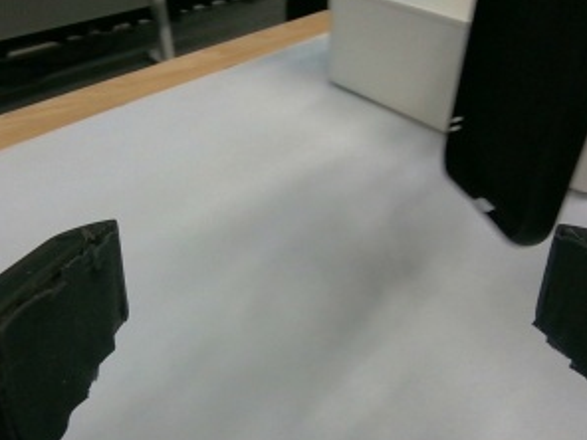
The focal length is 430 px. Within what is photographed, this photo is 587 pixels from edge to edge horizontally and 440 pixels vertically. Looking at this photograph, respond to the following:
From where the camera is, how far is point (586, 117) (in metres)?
0.134

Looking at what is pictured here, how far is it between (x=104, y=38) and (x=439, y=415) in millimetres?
2272

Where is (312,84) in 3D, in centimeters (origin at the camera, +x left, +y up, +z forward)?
(-1.9, 13.7, 43.6)

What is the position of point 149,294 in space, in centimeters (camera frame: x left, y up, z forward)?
(8.2, -4.3, 24.5)

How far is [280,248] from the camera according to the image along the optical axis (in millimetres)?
274

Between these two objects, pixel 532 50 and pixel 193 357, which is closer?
pixel 532 50

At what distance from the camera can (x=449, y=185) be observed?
32.6 cm

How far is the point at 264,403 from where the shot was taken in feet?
0.665

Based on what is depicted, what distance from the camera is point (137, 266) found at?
0.260m

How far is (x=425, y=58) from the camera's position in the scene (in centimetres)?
34.5

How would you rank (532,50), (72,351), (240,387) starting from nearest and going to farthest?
1. (72,351)
2. (532,50)
3. (240,387)

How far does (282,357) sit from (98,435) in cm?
9.1

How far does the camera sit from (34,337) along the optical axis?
64 millimetres

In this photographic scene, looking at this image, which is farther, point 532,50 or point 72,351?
point 532,50

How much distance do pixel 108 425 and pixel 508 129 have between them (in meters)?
0.211

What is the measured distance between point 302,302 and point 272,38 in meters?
0.432

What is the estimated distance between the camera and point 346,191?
31.7 cm
